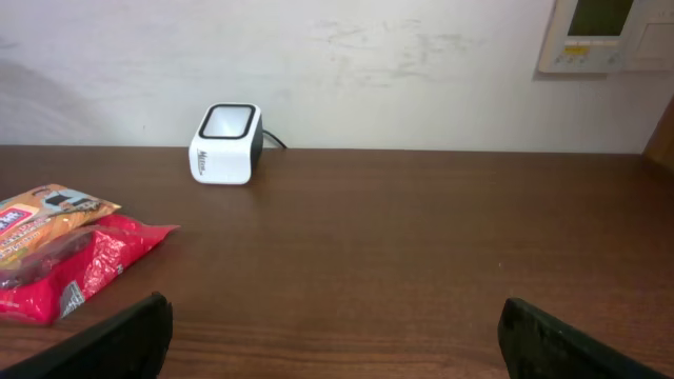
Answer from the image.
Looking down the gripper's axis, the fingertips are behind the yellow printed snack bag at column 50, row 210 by 25.2 centimetres.
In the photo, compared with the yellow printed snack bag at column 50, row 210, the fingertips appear lower.
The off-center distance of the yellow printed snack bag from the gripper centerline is 31.2 centimetres to the left.
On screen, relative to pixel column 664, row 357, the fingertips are higher.
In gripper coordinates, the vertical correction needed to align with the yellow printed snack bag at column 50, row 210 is 10.4 centimetres down.
